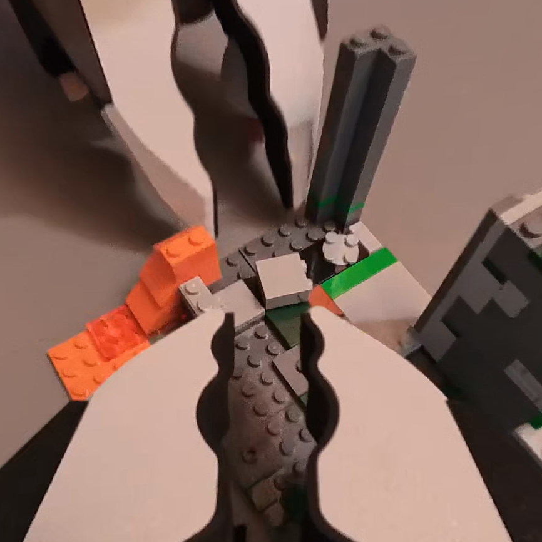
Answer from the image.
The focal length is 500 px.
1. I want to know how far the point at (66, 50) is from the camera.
Approx. 0.156 metres
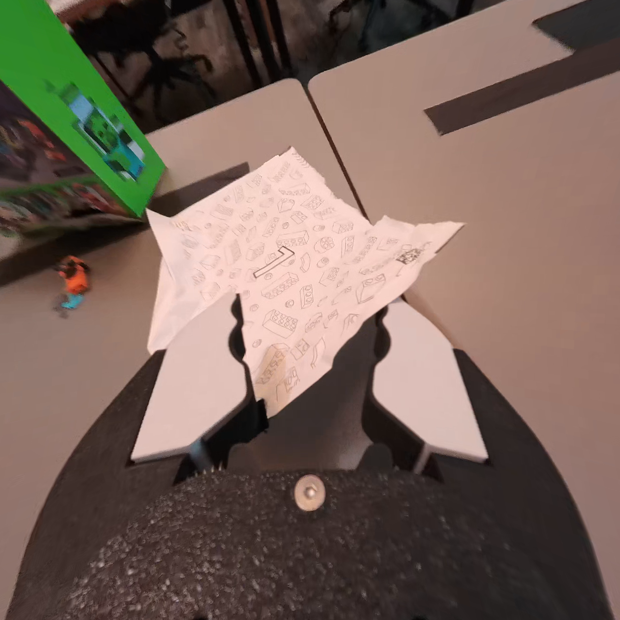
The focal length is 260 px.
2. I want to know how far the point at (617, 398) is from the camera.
Approx. 0.153 metres
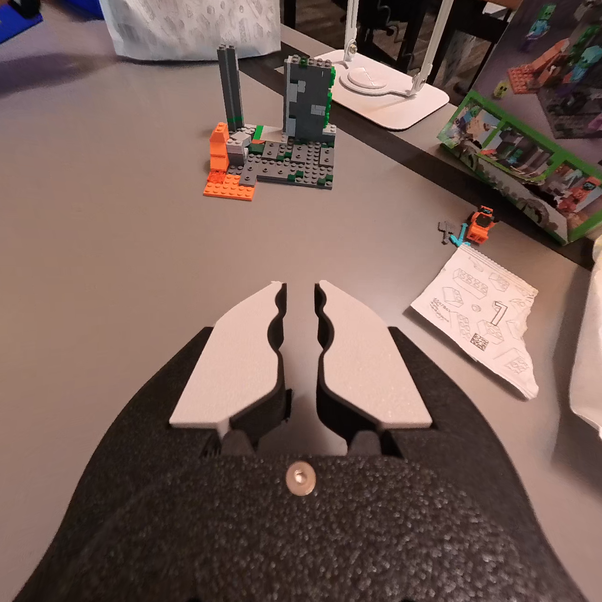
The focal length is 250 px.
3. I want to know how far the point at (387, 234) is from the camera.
Approx. 0.246 metres
